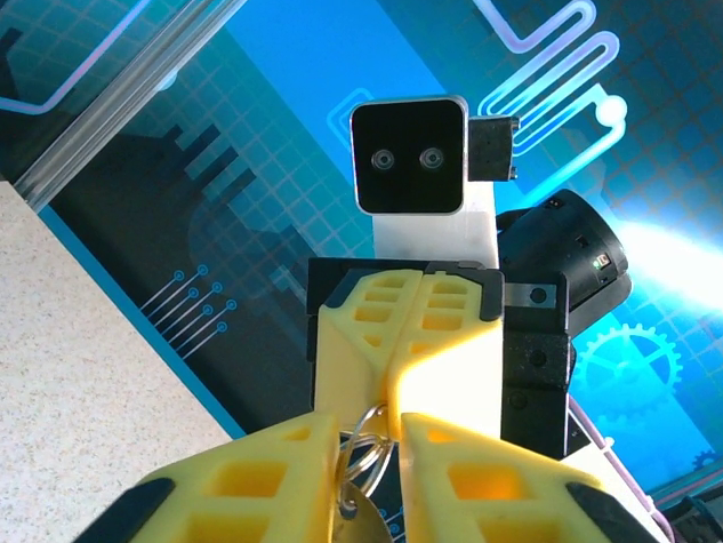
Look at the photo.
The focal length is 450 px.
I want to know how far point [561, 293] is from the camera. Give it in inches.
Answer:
6.6 inches
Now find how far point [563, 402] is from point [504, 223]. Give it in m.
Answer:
0.117 metres
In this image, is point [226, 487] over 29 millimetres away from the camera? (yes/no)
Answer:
yes
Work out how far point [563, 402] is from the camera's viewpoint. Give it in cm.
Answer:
15.6 centimetres
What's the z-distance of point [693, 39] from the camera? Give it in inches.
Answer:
22.3 inches
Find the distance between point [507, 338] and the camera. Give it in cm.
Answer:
16.5 centimetres
